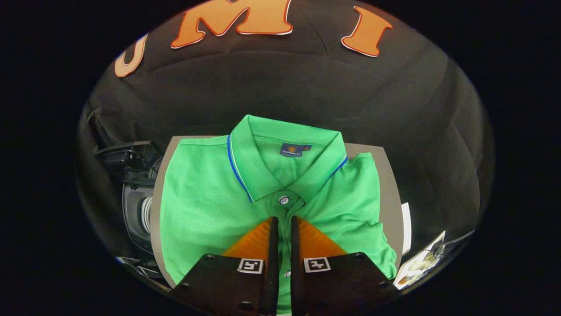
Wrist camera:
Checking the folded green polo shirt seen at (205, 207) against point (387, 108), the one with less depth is the folded green polo shirt seen at (205, 207).
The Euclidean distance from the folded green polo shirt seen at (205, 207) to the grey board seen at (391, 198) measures 27 cm.
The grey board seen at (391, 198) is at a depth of 17 cm.
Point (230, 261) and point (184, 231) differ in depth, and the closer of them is point (230, 261).
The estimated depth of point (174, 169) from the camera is 14 cm.
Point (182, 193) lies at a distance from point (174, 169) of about 4 cm.
